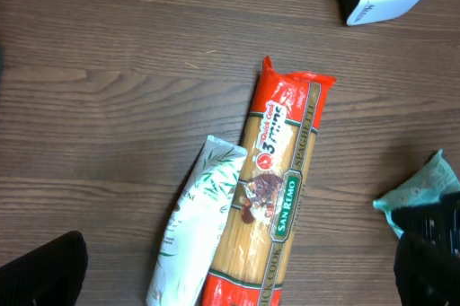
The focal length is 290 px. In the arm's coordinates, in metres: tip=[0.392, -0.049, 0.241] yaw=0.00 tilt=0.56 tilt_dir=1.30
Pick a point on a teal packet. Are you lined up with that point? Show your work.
Teal packet: pixel (434, 181)
Where the gripper would land: (202, 194)
Error right in the image ≈ 0.283 m
Error up in the image ≈ 0.013 m
Image right, in the arm's axes = (cos(yaw), sin(yaw)) = (cos(0.00), sin(0.00)) = (1.000, 0.000)
Image up, in the arm's axes = (-sin(yaw), cos(yaw)) = (0.000, 1.000)
Move = error right · image right + error up · image up = 0.283 · (1.000, 0.000) + 0.013 · (0.000, 1.000) = (0.283, 0.013) m
New position = tip + move = (0.392, -0.049) + (0.283, 0.013) = (0.675, -0.036) m
Distance to move = √(0.283² + 0.013²) = 0.283 m
Lined up (within 0.02 m)? 0.283 ≥ 0.02, so no
